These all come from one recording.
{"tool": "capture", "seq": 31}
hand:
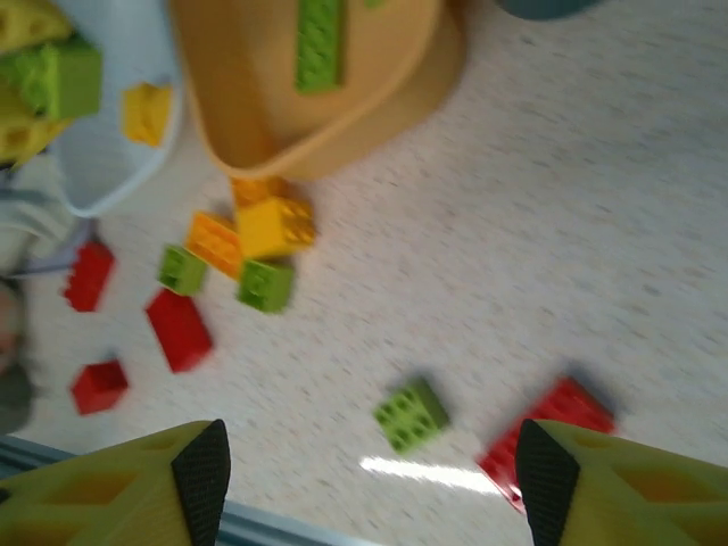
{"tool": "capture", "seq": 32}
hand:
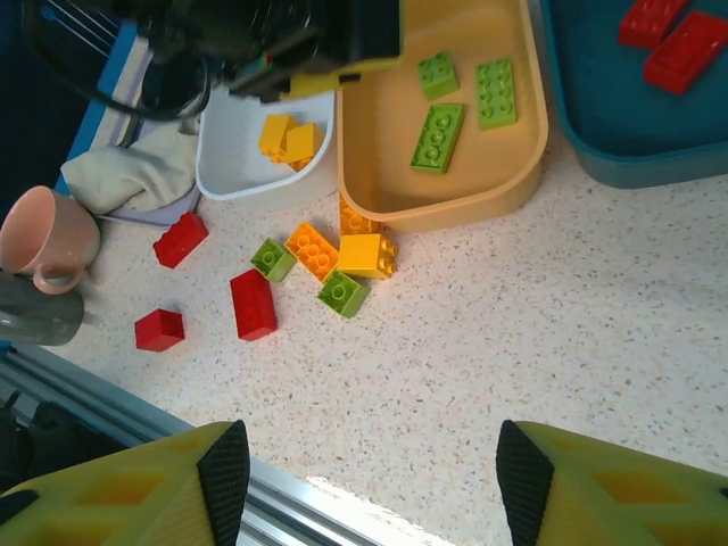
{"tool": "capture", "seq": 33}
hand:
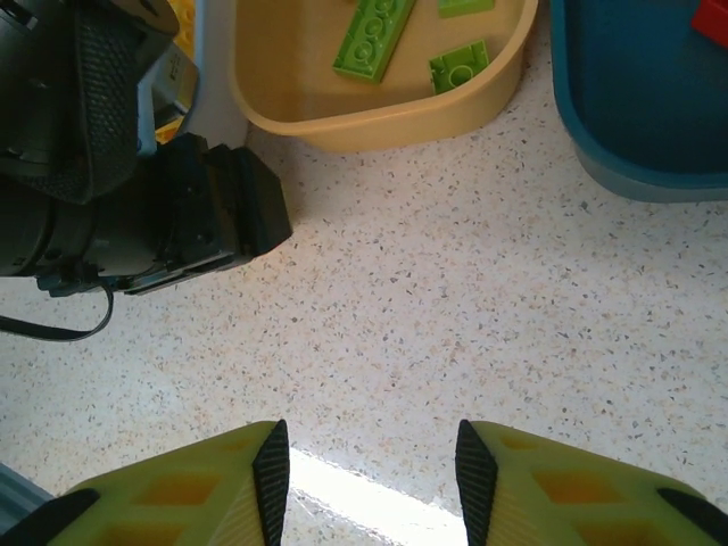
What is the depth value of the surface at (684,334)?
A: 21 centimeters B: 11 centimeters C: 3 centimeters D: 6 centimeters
A
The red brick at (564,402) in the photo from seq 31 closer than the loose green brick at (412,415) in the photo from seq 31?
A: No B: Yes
B
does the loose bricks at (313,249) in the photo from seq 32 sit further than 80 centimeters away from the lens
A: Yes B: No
B
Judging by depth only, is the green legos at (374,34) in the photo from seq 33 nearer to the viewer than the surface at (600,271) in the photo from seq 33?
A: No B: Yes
A
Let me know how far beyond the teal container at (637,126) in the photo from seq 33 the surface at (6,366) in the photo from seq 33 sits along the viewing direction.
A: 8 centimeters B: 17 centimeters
B
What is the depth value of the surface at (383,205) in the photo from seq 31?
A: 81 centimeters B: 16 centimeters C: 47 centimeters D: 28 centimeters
D
